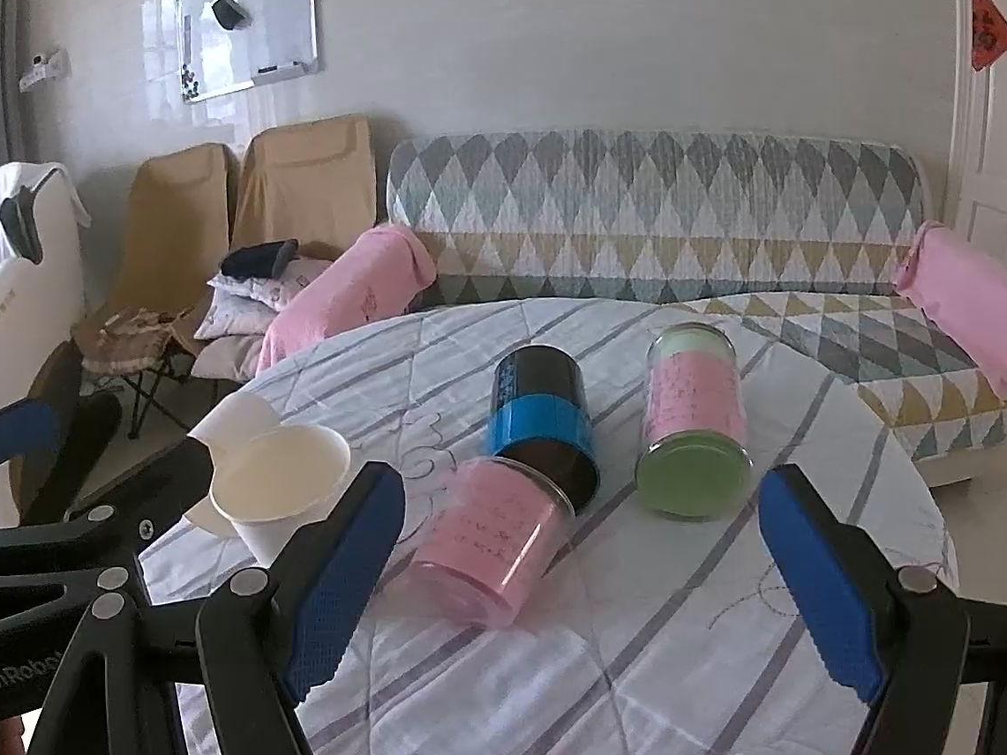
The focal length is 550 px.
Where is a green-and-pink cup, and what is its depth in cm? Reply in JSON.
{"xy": [695, 432], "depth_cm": 27.1}
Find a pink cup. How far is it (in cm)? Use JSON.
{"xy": [492, 542], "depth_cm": 22.3}
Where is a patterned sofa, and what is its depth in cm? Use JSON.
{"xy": [660, 229], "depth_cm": 136.9}
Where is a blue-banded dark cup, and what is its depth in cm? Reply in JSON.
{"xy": [541, 423], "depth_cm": 28.7}
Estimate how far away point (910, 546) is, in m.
0.252
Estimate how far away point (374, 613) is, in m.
0.232
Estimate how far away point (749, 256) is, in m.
1.378
